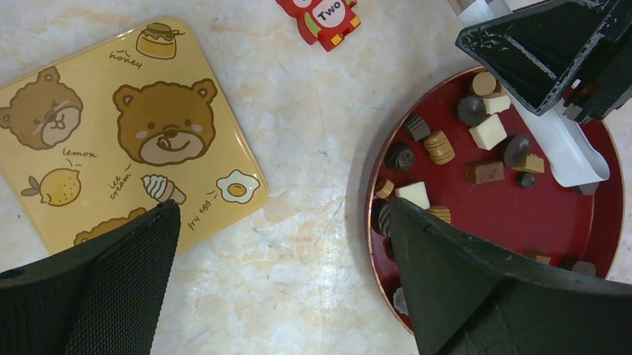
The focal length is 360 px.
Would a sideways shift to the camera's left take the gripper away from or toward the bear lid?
toward
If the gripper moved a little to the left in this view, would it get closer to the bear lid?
yes
